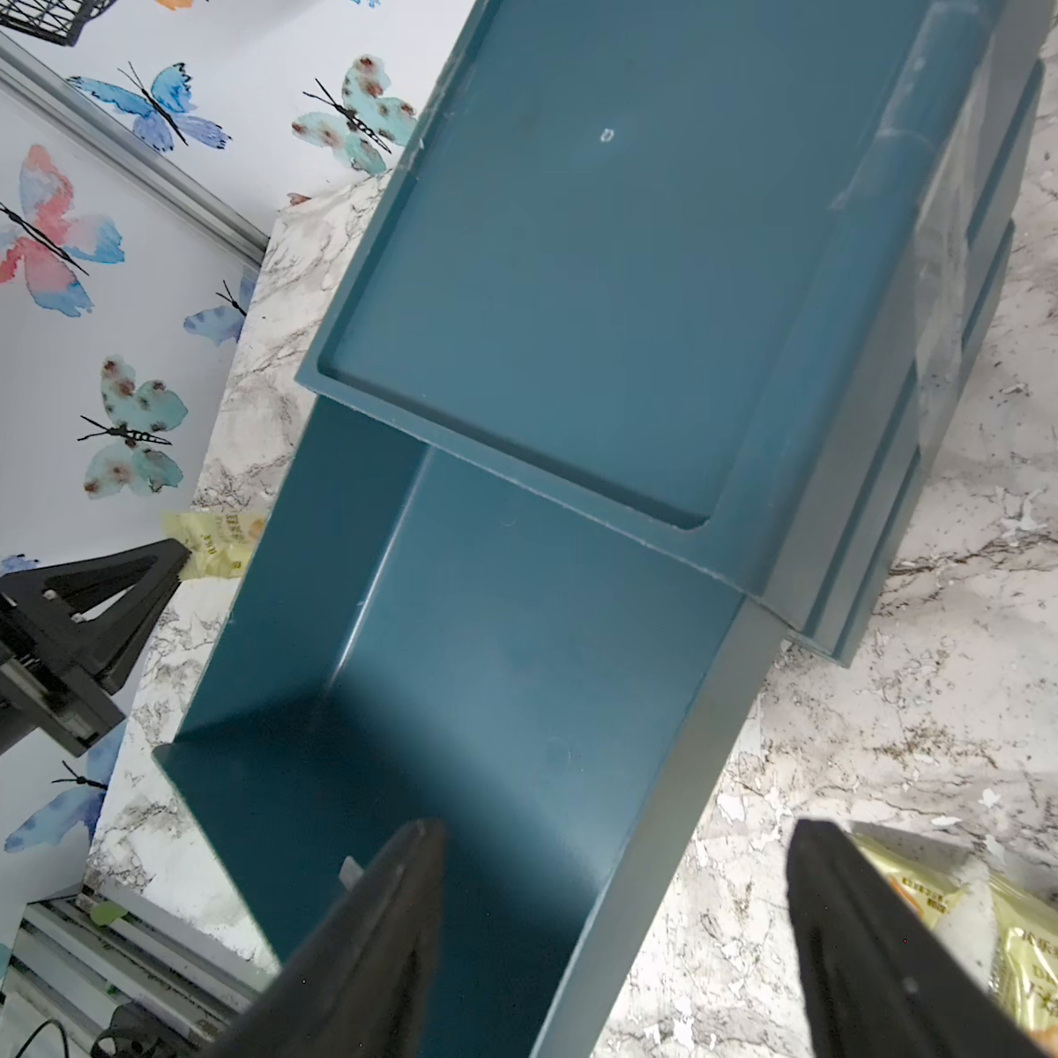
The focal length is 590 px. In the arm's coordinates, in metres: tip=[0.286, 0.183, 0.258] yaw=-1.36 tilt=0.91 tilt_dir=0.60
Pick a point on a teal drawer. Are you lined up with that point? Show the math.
Teal drawer: pixel (483, 641)
Where the gripper would land if lowered straight down: (820, 796)
Offset right in the image ≈ -0.101 m
Offset up in the image ≈ 0.056 m
Image right, in the arm's axes = (cos(yaw), sin(yaw)) = (cos(-1.36), sin(-1.36)) = (0.209, -0.978)
Image up, in the arm's axes = (-sin(yaw), cos(yaw)) = (0.978, 0.209)
Move = offset right × image right + offset up × image up = -0.101 × (0.209, -0.978) + 0.056 × (0.978, 0.209) = (0.034, 0.110) m
New position = tip + move = (0.286, 0.183) + (0.034, 0.110) = (0.320, 0.293) m
Distance to move = √(0.034² + 0.110²) = 0.115 m
Lined up (within 0.02 m)? 0.115 ≥ 0.02, so no
